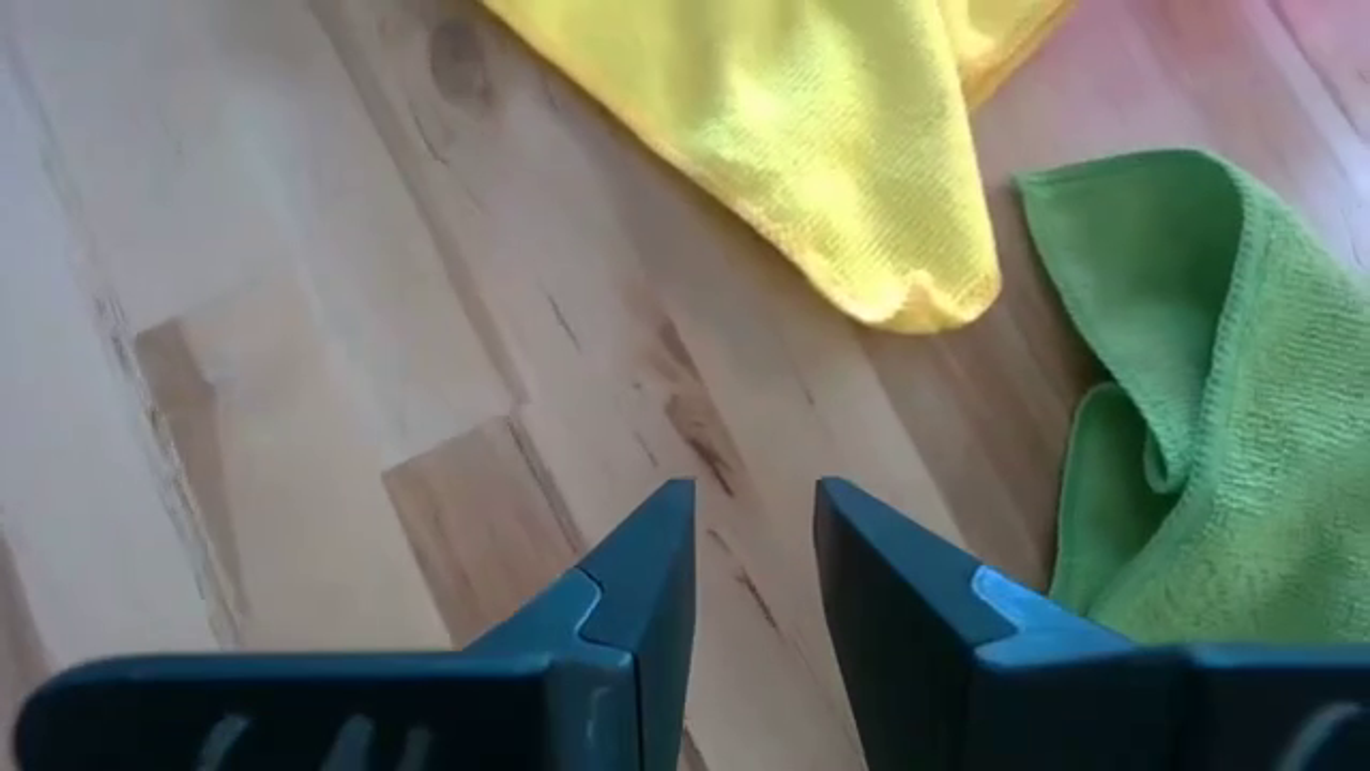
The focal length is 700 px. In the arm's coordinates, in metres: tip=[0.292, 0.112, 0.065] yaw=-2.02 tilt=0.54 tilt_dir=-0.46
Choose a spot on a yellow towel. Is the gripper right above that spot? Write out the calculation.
Yellow towel: pixel (833, 129)
Spot straight below the gripper: (730, 509)
Gap right in the image ≈ 0.028 m
Gap up in the image ≈ 0.101 m
Image right, in the arm's axes = (cos(yaw), sin(yaw)) = (cos(-2.02), sin(-2.02)) = (-0.434, -0.901)
Image up, in the arm's axes = (-sin(yaw), cos(yaw)) = (0.901, -0.434)
Move = gap right * image right + gap up * image up = 0.028 * (-0.434, -0.901) + 0.101 * (0.901, -0.434) = (0.079, -0.069) m
Goal = tip + move = (0.292, 0.112) + (0.079, -0.069) = (0.371, 0.043) m
Distance to move = sqrt(0.079^2 + (-0.069)^2) = 0.105 m
Lined up (within 0.02 m)? 0.105 >= 0.02, so no
